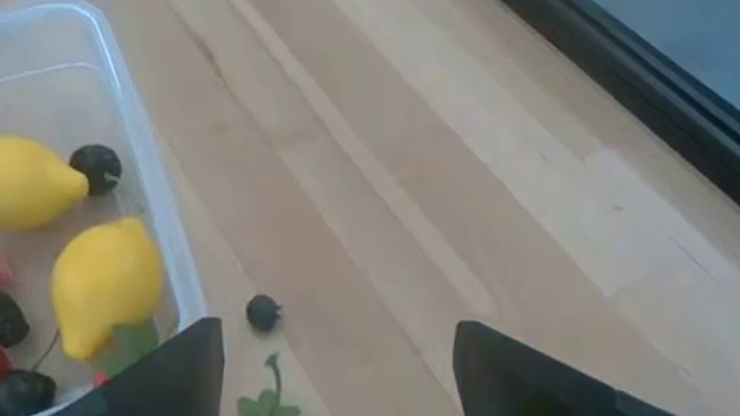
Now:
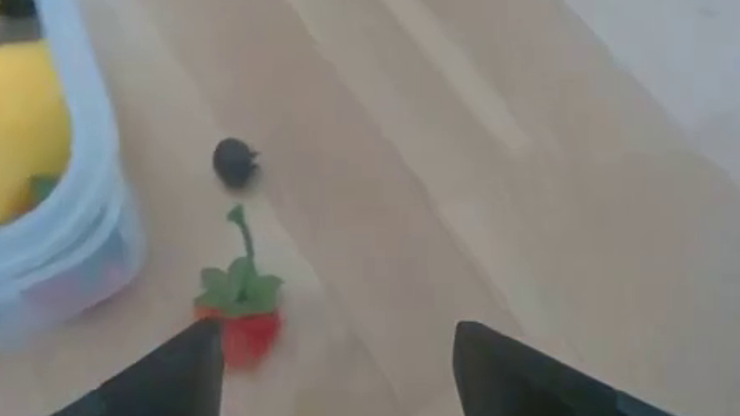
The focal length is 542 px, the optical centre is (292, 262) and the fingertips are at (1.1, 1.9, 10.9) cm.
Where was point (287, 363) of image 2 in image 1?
out of view
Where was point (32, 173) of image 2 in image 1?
[115, 321]
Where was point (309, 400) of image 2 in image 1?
out of view
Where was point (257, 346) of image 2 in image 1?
out of view
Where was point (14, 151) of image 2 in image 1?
[103, 304]
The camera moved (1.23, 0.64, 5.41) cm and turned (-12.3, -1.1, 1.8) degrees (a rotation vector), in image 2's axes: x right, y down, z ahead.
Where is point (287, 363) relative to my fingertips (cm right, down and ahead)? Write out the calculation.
Match in image 1: out of view, so can't triangulate
Depth ≈ 17.2 cm
Right of the camera = (x - centre x) × depth / focal length = (287 - 292) × 17.2 / 542 = -0.2 cm
Down from the camera = (y - centre y) × depth / focal length = (363 - 262) × 17.2 / 542 = 3.2 cm
Offset = (right, down, depth) - fingertips = (-0.2, 3.2, 17.2) - (1.1, 1.9, 10.9) = (-1.3, 1.3, 6.3) cm
Between the fingers? no
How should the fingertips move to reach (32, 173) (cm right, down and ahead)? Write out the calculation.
Match in image 1: (115, 321)
Lens distortion: small
With the camera's turn undone = (115, 321) rotated by (12.3, 1.1, -1.8) degrees = (127, 210)
Shift in x = 127 - 32 = 95 px
Pixels from centre = 127 - 292 = -165 px
Depth = (focal length × move right - pixels from centre × move ahead) / shift = (542 × 1.23 - (-165) × 5.41) / 95 = (666.66 - (-892.65)) / 95 = 1559.31 / 95 = 16.4 cm
Right of the camera = (x - centre x) × depth / focal length = (32 - 292) × 16.4 / 542 = -7.9 cm
Down from the camera = (y - centre y) × depth / focal length = (173 - 262) × 16.4 / 542 = -2.7 cm
Offset = (right, down, depth) - fingertips = (-7.9, -2.7, 16.4) - (1.1, 1.9, 10.9) = (-9.0, -4.6, 5.5) cm
Between the fingers? no
